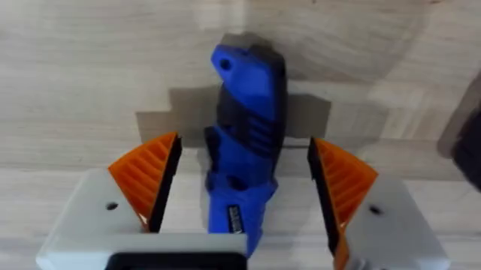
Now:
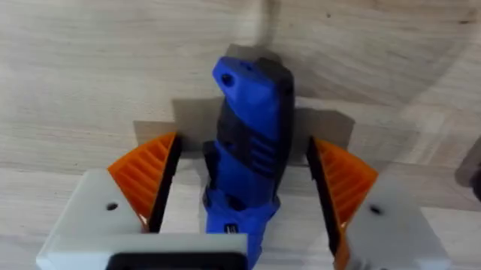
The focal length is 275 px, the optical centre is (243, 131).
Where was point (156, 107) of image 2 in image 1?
[157, 98]
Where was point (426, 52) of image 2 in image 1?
[403, 32]
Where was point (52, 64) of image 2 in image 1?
[54, 60]
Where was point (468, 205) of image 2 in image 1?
[451, 175]
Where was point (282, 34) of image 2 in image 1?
[272, 21]
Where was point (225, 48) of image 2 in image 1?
[220, 37]
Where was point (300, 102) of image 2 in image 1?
[291, 85]
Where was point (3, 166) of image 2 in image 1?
[6, 167]
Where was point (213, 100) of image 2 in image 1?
[210, 88]
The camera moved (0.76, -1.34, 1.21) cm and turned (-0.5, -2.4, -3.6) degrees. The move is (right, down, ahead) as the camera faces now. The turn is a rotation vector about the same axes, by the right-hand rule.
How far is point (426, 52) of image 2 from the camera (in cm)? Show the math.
Match in image 1: (403, 32)
Lens distortion: small
Corrected for the turn = (403, 32) rotated by (0.5, 2.4, 3.6) degrees = (426, 38)
Parallax in y = 38 − 52 = -14 px
Pixels from centre = 38 − 131 = -93 px
Depth = (focal length × move down − pixels from centre × move ahead) / parallax = (275 × (-1.34) − (-93) × 1.21) / (-14) = (-368.5 − (-112.53)) / (-14) = -255.97 / (-14) = 18.3 cm
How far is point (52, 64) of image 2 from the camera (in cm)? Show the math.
Match in image 1: (54, 60)
Lens distortion: small
Corrected for the turn = (54, 60) rotated by (0.5, 2.4, 3.6) degrees = (75, 48)
Parallax in x = 75 − 52 = 23 px
Pixels from centre = 75 − 243 = -168 px
Depth = (focal length × move right − pixels from centre × move ahead) / parallax = (275 × 0.76 − (-168) × 1.21) / 23 = (209 − (-203.28)) / 23 = 412.28 / 23 = 17.9 cm
